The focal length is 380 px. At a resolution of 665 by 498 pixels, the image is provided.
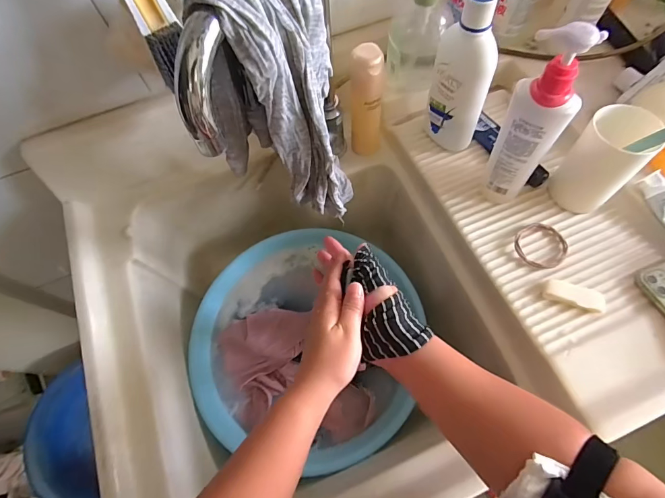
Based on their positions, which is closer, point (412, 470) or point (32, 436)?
point (412, 470)

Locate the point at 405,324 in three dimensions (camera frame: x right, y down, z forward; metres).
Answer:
(0.068, 0.071, 0.356)

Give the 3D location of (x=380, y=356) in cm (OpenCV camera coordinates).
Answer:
(4.6, 10.2, 36.2)

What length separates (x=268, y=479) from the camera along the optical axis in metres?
0.29

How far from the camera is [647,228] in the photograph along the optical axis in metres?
0.45

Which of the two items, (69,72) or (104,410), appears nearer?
(104,410)

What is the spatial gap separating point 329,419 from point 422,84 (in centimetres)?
49.9

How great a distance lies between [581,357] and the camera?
392 mm

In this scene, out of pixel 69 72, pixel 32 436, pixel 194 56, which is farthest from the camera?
pixel 32 436

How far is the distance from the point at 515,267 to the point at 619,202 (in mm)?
180

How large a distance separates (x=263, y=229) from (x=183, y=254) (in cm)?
14.6

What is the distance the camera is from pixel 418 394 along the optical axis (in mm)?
352

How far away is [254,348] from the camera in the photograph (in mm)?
555

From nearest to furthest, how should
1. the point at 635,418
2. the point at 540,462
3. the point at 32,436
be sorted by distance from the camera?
the point at 540,462, the point at 635,418, the point at 32,436

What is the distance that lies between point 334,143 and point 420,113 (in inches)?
5.54

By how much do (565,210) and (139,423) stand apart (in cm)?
57.4

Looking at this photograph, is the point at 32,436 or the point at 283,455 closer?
the point at 283,455

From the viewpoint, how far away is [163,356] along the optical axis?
518 mm

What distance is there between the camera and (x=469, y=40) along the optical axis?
39.3cm

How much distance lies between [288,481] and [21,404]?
1.19 metres

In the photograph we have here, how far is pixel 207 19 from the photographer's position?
236mm

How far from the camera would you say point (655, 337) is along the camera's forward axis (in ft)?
1.29

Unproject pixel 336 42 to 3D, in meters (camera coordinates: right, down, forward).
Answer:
(0.006, -0.316, 0.567)
